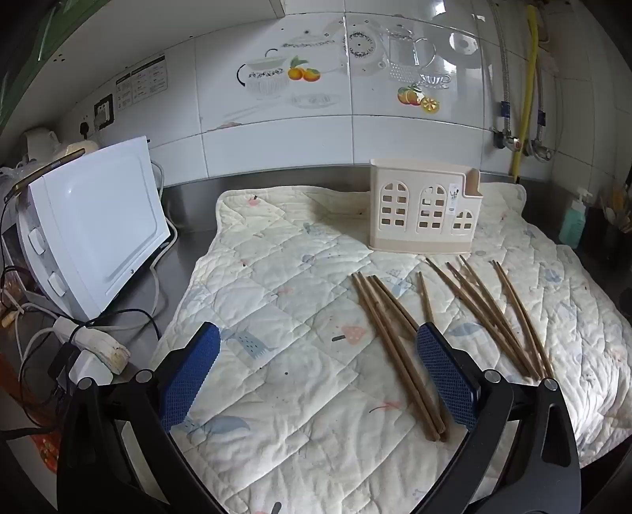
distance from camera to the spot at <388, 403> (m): 0.181
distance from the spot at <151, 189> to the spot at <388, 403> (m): 0.543
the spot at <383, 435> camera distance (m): 0.154
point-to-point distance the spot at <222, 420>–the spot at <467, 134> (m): 0.674
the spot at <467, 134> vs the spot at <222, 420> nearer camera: spot at <222, 420>
